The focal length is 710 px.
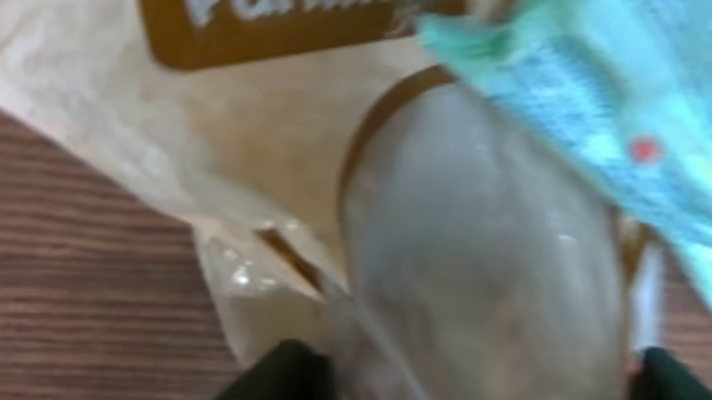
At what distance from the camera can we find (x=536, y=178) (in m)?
0.147

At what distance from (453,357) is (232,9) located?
0.278ft

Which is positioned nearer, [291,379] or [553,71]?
[291,379]

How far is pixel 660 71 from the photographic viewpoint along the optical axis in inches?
5.63

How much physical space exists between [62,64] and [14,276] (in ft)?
0.228

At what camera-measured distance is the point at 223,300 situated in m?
0.192

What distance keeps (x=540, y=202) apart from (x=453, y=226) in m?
0.019

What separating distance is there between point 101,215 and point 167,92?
5.2 cm

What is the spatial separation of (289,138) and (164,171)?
0.090 ft

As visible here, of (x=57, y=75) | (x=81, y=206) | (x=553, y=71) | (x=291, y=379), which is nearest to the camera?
(x=291, y=379)

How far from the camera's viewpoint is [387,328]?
14.4 cm

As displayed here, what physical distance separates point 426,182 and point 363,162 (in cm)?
1.6

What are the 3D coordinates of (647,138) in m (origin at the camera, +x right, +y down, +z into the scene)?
(0.064, -0.013, 0.148)

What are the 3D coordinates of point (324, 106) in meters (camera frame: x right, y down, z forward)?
(-0.006, -0.021, 0.156)

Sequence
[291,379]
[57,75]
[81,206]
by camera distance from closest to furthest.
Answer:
[291,379], [57,75], [81,206]

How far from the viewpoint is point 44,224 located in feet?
0.643

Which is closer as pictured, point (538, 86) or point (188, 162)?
point (538, 86)

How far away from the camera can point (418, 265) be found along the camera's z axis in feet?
0.477

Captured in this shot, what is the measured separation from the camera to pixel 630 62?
0.462 ft

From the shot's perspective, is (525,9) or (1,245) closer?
(525,9)

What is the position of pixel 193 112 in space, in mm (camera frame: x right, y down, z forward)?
(-34, -19, 158)

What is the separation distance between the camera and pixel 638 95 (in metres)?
0.144

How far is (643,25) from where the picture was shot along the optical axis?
13.8 centimetres
